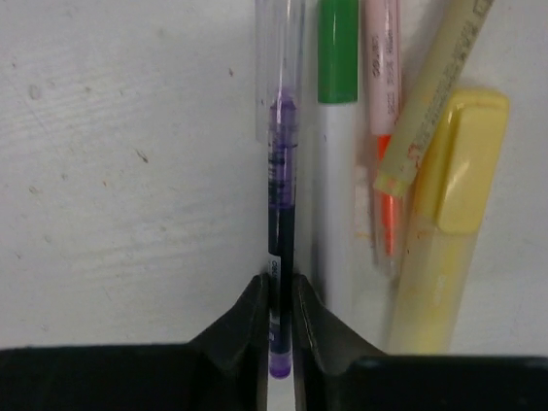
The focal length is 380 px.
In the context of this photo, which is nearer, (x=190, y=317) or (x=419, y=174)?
(x=419, y=174)

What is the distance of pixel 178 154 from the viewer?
0.14 metres

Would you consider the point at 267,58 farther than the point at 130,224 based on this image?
No

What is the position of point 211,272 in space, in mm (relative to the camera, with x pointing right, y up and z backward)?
(-25, -26, -150)

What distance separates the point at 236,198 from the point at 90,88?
60mm

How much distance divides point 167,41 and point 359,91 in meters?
0.06

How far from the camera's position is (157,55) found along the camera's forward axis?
125 mm

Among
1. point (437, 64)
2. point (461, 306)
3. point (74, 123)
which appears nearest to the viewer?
point (437, 64)

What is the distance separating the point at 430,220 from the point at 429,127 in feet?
0.11

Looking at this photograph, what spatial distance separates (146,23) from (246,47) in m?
0.03

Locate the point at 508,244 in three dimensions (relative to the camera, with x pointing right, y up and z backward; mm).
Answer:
(90, -15, -143)

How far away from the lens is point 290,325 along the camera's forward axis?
14.7 centimetres

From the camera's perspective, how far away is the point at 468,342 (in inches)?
6.26

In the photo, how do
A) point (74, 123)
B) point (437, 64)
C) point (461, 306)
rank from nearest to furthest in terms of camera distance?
point (437, 64) → point (74, 123) → point (461, 306)

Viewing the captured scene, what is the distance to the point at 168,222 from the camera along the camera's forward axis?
143mm

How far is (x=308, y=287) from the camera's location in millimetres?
126

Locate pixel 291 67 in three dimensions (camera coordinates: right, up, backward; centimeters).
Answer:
(0.6, 4.3, -12.0)

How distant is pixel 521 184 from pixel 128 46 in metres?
0.14

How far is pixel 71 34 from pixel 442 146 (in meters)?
0.12

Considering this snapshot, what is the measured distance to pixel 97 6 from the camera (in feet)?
0.40

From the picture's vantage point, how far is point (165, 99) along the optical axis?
129mm

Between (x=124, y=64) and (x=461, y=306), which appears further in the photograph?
(x=461, y=306)

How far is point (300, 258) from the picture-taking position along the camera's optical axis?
147mm
